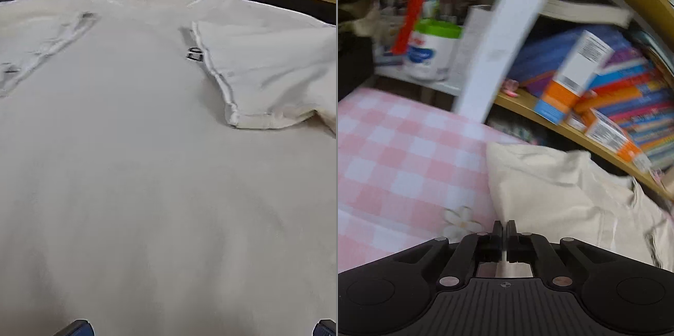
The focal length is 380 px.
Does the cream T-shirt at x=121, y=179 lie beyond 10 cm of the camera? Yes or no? Yes
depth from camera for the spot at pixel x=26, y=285 18.0 cm
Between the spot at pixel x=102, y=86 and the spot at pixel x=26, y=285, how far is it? 18.0 cm
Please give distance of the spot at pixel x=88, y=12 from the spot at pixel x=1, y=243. 32.2 cm
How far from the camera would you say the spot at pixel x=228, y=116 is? 27.3 cm
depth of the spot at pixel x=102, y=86 30.9 cm
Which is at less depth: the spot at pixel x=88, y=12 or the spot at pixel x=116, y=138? The spot at pixel x=116, y=138
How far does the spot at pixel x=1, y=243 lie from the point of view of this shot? 19.9 cm
